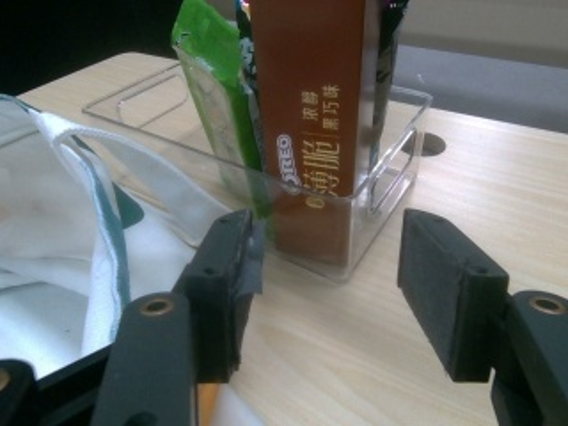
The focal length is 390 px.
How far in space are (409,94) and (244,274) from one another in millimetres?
272

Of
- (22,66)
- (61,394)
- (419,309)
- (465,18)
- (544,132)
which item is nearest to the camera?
(61,394)

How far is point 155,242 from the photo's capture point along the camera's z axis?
27.0 cm

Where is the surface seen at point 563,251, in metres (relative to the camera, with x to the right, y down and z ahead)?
(0.204, 0.028, 0.275)

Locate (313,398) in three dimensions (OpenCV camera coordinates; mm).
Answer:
(16, 103, 213)

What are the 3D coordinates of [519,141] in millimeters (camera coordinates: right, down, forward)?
(240, -73, 386)

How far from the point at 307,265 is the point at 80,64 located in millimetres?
1327

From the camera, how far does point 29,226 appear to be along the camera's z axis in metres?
0.303

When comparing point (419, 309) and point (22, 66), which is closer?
point (419, 309)

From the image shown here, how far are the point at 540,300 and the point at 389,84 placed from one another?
215mm

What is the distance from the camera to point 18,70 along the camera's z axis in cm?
112.3

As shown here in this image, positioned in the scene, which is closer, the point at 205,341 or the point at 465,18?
the point at 205,341

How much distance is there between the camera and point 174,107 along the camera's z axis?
50.0cm

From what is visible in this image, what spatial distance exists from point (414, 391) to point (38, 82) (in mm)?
1365

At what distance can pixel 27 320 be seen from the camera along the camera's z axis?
10.33 inches

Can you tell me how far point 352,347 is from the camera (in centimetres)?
23.3

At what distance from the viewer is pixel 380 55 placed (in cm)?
23.2

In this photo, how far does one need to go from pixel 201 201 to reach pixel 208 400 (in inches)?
4.17

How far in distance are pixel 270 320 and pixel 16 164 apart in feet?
0.674

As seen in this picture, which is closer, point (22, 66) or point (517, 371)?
point (517, 371)

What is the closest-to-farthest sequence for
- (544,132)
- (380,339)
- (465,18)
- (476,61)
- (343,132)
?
(343,132) < (380,339) < (544,132) < (465,18) < (476,61)

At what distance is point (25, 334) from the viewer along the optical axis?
25.4cm

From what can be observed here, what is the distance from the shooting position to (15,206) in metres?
0.308
